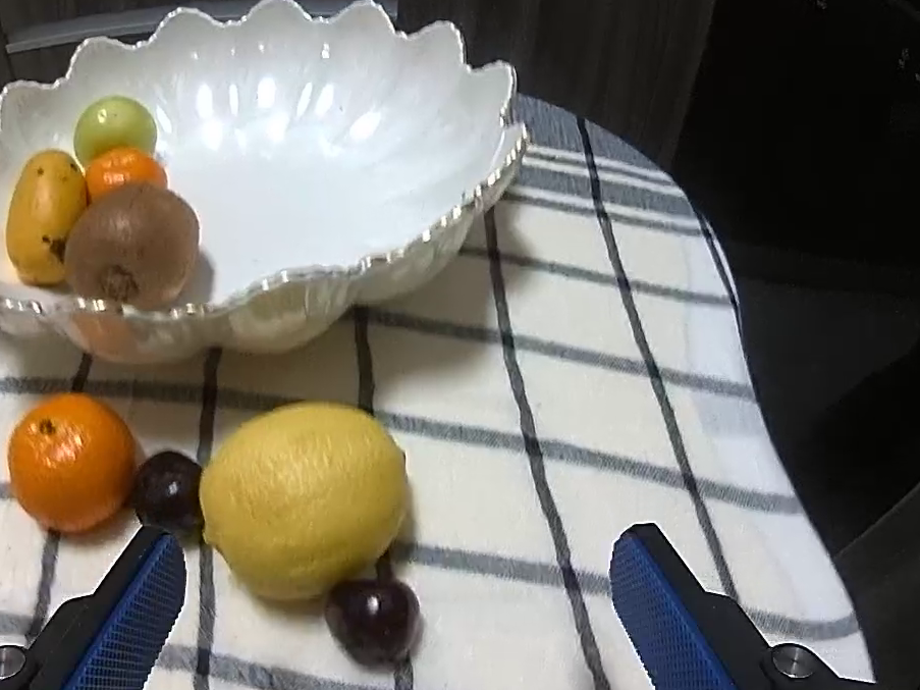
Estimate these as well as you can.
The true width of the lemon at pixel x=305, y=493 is 5.7 cm.
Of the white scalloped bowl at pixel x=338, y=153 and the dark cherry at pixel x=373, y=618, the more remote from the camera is the white scalloped bowl.
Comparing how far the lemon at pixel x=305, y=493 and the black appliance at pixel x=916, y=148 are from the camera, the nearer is the lemon.
